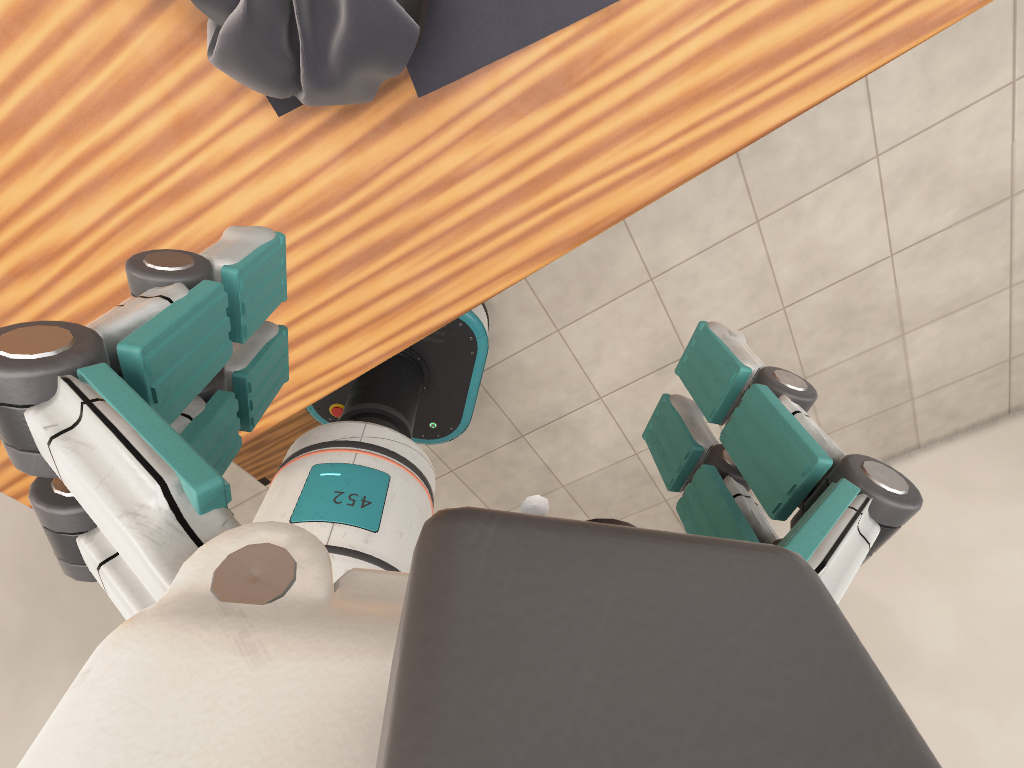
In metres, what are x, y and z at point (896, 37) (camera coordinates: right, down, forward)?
(0.343, -0.309, 0.426)

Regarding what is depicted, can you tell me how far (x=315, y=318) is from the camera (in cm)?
55.6

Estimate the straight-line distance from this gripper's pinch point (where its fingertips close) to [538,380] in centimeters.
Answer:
137.4

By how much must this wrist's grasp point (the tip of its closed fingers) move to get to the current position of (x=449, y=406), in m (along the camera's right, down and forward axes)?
(-0.165, 0.073, 1.164)

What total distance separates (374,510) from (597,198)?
534mm

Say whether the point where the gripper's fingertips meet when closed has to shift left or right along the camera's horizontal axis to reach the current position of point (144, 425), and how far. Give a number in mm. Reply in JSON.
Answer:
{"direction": "left", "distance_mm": 42}

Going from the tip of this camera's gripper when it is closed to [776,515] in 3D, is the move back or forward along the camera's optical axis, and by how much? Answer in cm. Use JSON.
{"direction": "back", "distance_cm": 4.4}

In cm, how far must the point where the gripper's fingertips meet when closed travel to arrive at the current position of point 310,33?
32.1

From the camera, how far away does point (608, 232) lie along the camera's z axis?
4.132 ft

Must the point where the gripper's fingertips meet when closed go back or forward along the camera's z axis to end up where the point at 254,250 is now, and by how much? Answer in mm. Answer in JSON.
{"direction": "back", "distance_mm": 36}

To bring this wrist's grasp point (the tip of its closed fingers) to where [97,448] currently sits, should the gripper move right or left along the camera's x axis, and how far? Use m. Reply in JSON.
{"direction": "left", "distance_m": 0.048}

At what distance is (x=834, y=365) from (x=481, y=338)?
1170 millimetres

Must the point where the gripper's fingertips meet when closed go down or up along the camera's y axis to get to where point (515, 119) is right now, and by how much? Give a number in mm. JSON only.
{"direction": "up", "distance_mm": 238}

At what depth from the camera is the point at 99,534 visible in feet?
0.269

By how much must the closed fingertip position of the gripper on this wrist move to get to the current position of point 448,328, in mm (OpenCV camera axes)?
(-150, -126, 1027)

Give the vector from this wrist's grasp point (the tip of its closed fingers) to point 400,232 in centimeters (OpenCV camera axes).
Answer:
(-11.1, -14.9, 35.4)

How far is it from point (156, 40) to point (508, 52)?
298mm

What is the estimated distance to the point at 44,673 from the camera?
4.030ft

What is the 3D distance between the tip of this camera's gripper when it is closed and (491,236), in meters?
0.390

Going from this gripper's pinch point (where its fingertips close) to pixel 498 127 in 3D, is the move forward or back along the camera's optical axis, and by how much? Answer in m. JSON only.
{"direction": "forward", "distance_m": 0.303}
